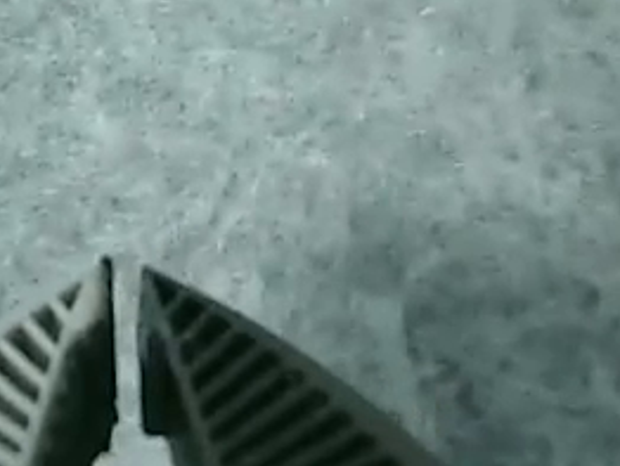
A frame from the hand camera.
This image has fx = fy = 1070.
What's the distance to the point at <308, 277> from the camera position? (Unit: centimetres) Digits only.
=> 19.5
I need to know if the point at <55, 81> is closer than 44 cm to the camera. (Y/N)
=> Y
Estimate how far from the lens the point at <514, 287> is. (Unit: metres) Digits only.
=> 0.185
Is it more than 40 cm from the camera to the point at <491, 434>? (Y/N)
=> N
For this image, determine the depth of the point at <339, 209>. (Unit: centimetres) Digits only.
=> 19.8
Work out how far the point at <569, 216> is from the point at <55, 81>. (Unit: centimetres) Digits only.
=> 10.6
